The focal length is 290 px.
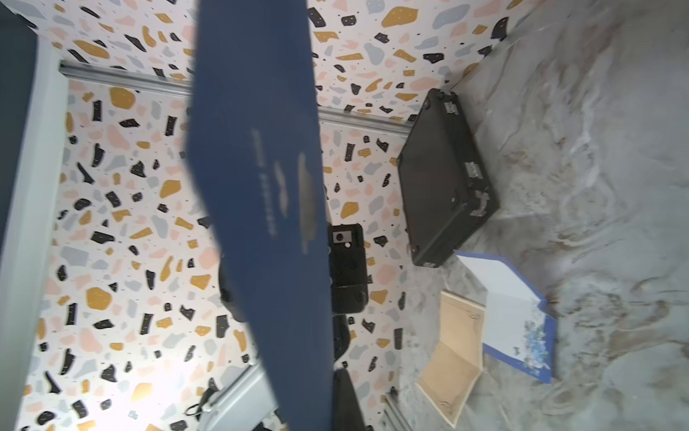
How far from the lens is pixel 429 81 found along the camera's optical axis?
2.166ft

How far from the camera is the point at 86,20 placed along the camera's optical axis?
562mm

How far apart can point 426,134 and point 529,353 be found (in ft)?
1.32

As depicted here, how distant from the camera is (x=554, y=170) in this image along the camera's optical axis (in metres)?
0.37

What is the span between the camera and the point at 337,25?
0.52 metres

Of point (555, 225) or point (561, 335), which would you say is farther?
point (555, 225)

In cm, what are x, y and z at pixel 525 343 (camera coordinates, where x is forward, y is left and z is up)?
(37.4, -23.2, -15.3)

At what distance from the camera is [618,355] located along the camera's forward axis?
28.0 centimetres

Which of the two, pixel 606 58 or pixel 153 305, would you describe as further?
pixel 153 305

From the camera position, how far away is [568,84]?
1.215 ft

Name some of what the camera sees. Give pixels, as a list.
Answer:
- envelope (258, 165)

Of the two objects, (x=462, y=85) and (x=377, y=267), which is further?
(x=377, y=267)

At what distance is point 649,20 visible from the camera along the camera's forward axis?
293mm

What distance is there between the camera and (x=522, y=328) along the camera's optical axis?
0.39m

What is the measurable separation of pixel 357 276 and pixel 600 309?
0.27 metres

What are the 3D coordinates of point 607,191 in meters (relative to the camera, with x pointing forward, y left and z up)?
(0.309, -0.272, 0.023)

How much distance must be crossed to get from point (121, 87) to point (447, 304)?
94.6cm

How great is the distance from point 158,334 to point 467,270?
774 mm
